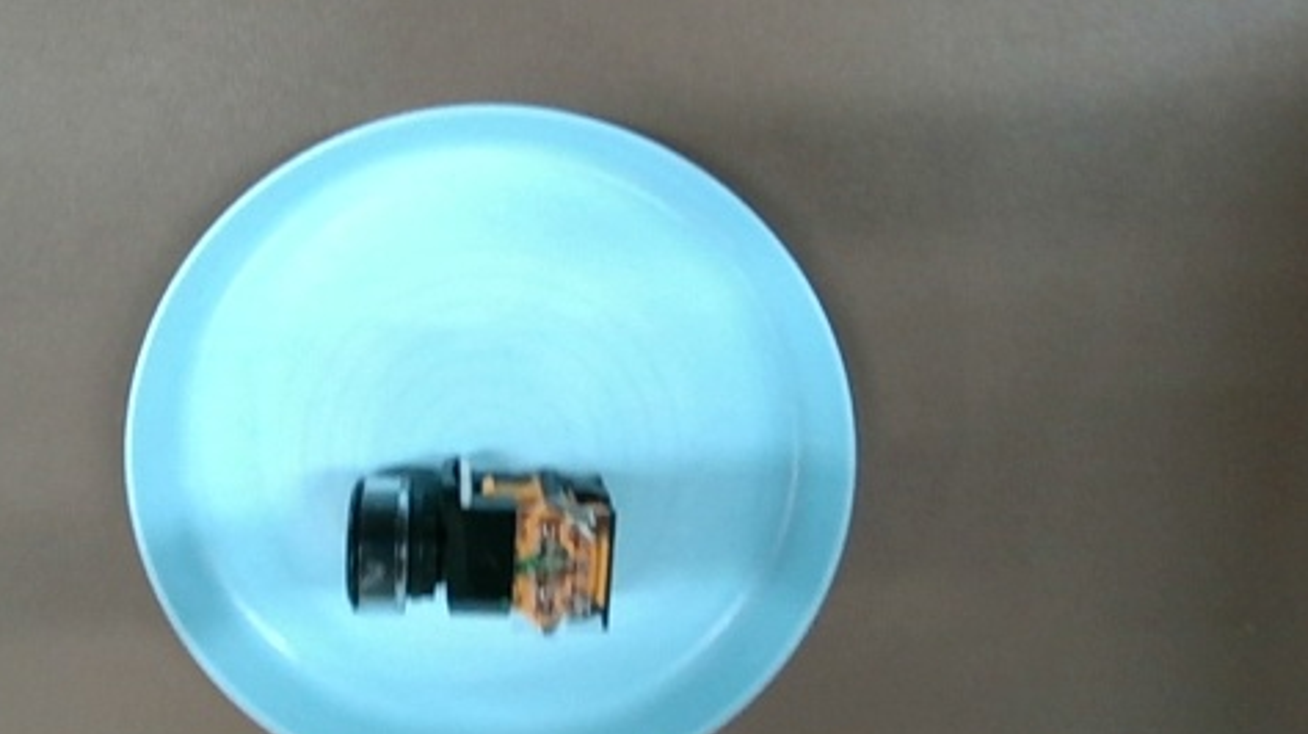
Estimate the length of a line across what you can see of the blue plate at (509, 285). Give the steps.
Real size ~ 18.7 cm
Edge pixels: (125, 453), (854, 453)
Apparent size = 854 - 125 = 729 px
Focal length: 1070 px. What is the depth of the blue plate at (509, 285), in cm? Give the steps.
Distance = focal length * real size / apparent size = 1070 * 18.7 / 729 = 27.4 cm
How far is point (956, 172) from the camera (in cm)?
27.3
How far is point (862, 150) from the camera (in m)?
0.271
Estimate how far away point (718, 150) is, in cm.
27.1
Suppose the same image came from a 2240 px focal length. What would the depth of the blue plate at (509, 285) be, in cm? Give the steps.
Distance = focal length * real size / apparent size = 2240 * 18.7 / 729 = 57.5 cm
